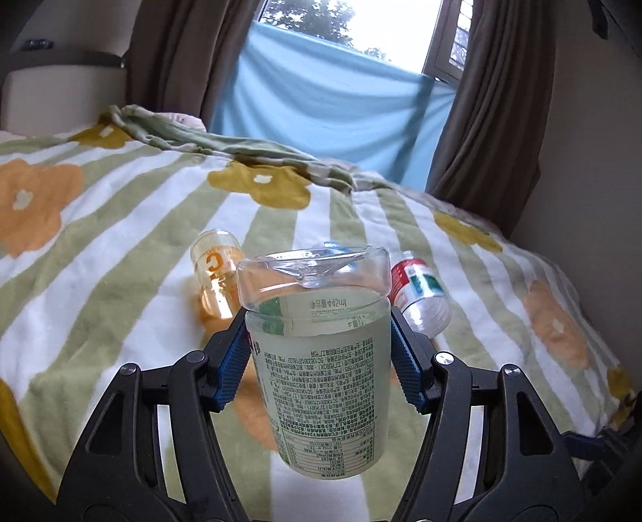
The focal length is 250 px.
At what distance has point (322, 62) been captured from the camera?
89.0 centimetres

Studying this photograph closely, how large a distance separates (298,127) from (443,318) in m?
1.04

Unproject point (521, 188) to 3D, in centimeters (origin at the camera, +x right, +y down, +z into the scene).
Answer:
(105.2, -30.5, 94.0)

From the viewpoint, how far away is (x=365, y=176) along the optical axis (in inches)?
28.06

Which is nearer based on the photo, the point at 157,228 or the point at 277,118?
the point at 157,228

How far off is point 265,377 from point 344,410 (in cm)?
3.2

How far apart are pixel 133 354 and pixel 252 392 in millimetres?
104

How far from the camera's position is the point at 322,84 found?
3.093ft

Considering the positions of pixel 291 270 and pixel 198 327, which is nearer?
pixel 291 270

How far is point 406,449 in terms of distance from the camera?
0.14m

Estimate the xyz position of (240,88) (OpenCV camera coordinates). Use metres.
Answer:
(-0.363, -0.730, 0.922)

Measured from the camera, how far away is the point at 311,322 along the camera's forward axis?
0.08 m

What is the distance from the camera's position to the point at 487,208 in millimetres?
1061

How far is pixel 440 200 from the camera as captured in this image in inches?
38.10

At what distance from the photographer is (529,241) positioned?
902 mm

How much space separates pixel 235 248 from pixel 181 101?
904 mm

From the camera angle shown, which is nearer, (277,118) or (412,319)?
(412,319)
